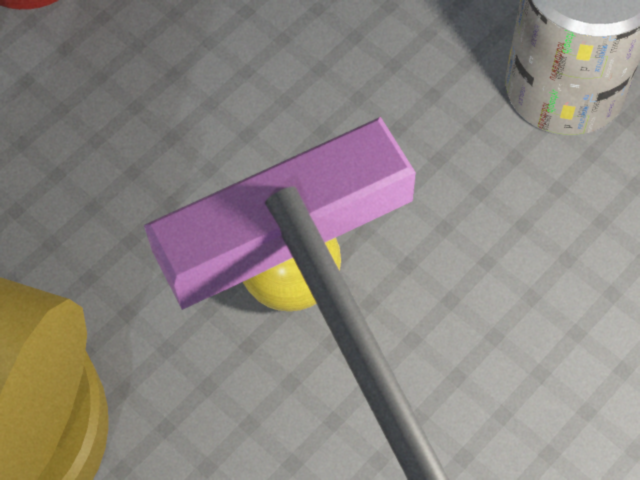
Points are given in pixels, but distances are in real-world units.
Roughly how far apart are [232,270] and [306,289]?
254mm

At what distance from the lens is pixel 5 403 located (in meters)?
0.551

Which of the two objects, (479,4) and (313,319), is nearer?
(313,319)

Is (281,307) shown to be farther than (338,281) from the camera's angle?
Yes

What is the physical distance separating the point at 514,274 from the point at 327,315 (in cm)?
33.1

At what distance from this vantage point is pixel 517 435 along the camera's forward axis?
68.2 centimetres

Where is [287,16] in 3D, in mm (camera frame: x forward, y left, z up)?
(808, 21, 142)

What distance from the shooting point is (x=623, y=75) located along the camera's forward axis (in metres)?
0.714

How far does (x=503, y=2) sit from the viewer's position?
2.654 feet

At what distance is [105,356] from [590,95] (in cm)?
31.1

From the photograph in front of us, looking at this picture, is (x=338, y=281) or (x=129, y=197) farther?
(x=129, y=197)

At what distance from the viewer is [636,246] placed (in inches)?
28.75

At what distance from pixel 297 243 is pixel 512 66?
36.8 cm

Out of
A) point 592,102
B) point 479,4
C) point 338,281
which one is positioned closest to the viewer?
point 338,281

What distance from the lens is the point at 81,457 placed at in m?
0.648

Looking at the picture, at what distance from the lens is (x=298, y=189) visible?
0.426 meters

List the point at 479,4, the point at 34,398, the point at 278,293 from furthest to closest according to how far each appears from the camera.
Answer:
the point at 479,4, the point at 278,293, the point at 34,398

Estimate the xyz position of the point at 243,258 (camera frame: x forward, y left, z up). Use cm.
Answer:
(42.2, 2.5, -0.6)

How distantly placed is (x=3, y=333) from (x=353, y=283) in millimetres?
232

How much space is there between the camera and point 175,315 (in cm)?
71.8

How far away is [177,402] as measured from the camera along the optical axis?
695 millimetres

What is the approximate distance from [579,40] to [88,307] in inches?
12.19

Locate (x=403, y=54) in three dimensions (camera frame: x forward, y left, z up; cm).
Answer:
(79.3, -5.2, 11.6)
